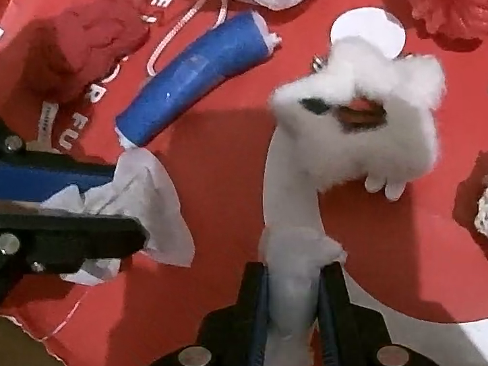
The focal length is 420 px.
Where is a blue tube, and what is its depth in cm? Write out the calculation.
Position in the image: (238, 45)
Endpoints: (176, 56), (204, 96)
Span in the image = sqrt((204 - 176)^2 + (96 - 56)^2) = 49 px
Actual span ≈ 2.0 cm
Distance from the camera = focal length * actual span / span in the image = 420 * 2.0 / 49 = 17.1 cm
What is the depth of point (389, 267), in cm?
13.2
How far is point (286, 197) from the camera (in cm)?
14.8
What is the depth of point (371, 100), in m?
0.144
